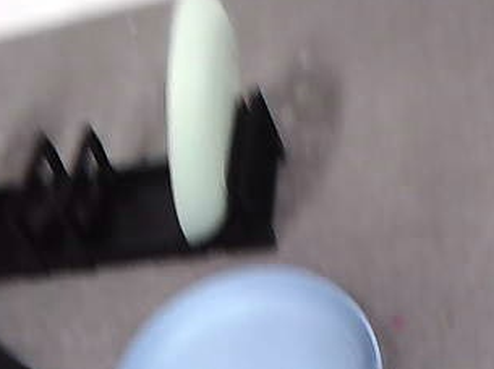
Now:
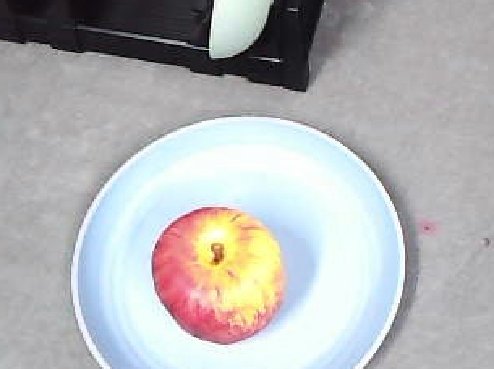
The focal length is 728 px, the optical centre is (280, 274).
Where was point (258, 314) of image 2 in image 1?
out of view
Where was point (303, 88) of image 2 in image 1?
[272, 244]
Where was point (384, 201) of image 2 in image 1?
[353, 309]
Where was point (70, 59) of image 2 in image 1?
[87, 276]
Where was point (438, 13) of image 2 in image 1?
[367, 166]
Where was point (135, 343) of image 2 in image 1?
out of view
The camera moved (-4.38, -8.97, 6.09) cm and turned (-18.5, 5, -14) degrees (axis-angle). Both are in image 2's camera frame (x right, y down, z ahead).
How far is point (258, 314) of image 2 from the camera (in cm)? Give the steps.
Same point in image 1: out of view, so can't triangulate
Depth ≈ 39.1 cm
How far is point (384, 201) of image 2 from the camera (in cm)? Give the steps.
Same point in image 1: (353, 309)
Lens distortion: small
With the camera's turn undone = (353, 309) rotated by (18.5, -5, 14) degrees = (309, 81)
Disparity in y = 81 − 201 = -120 px
Pixels from centre = 81 − 274 = -193 px
Depth = (focal length × move down − pixels from centre × move ahead) / disparity = (728 × (-8.97) − (-193) × 6.09) / (-120) = (-6530.16 − (-1175.37)) / (-120) = -5354.79 / (-120) = 44.6 cm
